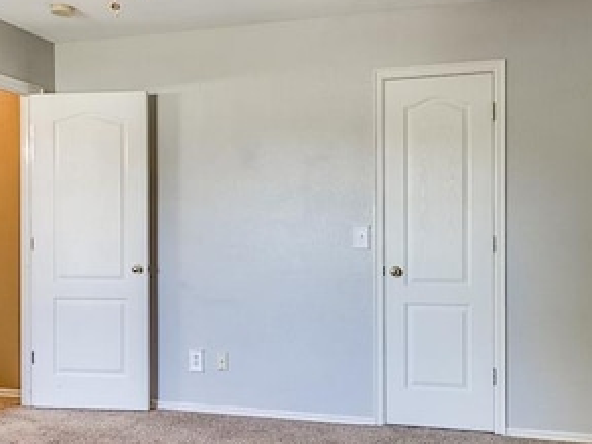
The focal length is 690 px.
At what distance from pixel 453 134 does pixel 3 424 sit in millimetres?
3021

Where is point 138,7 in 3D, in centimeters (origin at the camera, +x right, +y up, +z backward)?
(-88, 119, -383)

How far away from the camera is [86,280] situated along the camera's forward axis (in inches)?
164

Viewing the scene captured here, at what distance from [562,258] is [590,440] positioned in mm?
957

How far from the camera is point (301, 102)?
4.16 m

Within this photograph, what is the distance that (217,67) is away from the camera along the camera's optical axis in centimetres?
429

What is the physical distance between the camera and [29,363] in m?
4.21

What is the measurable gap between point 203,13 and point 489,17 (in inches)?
61.5

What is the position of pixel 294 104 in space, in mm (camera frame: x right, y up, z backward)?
(-21, 689, -4168)

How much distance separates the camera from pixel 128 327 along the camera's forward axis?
163 inches

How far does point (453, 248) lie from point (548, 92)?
948mm

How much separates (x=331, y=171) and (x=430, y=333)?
1078mm

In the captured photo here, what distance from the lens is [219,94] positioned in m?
4.28

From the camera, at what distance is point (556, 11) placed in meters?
3.89

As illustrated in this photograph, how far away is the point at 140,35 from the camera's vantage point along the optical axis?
4390mm

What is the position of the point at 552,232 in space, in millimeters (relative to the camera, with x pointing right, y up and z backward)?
(1333, -62, -3843)

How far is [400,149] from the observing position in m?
4.02

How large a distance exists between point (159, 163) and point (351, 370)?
174 cm
